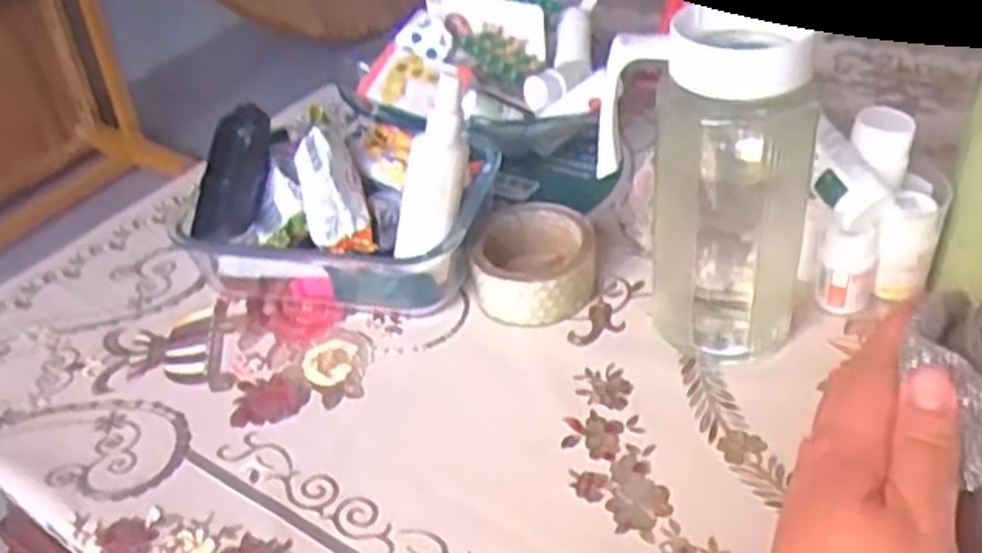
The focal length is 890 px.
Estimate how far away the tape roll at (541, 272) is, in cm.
61.6
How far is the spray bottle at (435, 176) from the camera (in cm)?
57.8
